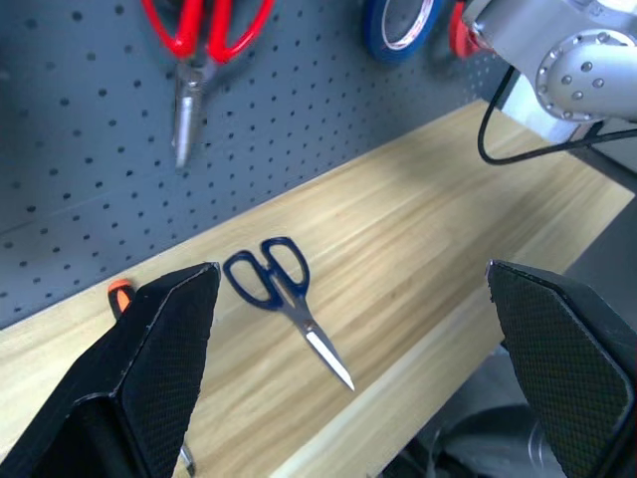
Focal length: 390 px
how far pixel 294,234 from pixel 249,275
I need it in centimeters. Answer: Looks like 7.3 centimeters.
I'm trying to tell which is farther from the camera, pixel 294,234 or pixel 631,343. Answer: Farther: pixel 294,234
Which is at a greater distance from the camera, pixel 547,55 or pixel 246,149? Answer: Probably pixel 246,149.
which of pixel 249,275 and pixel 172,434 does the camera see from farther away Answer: Pixel 249,275 is farther.
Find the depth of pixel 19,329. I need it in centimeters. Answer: Estimated at 34.3 centimeters.
